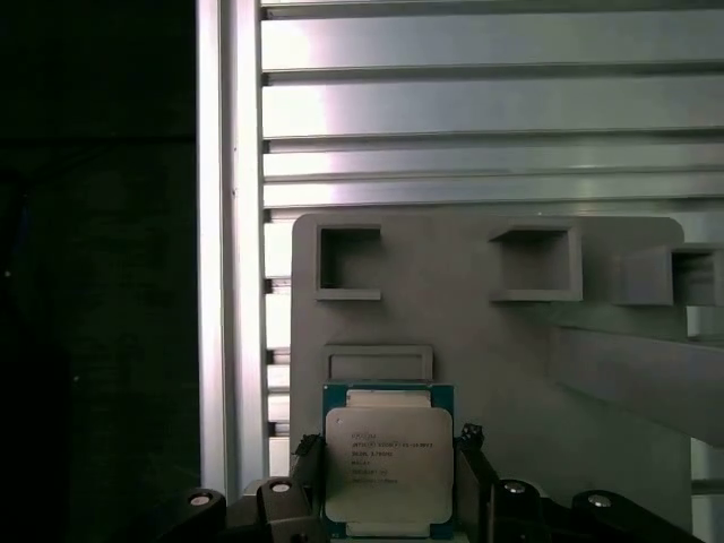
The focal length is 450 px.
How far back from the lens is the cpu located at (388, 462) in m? around 0.149 meters
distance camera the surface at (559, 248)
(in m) around 0.219 meters
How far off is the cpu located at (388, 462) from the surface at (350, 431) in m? around 0.016 meters
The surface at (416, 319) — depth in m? around 0.245 meters
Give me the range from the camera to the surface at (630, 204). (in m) around 0.255 meters
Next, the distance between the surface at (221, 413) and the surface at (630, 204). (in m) around 0.261 meters
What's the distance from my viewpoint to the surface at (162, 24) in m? around 1.113 meters
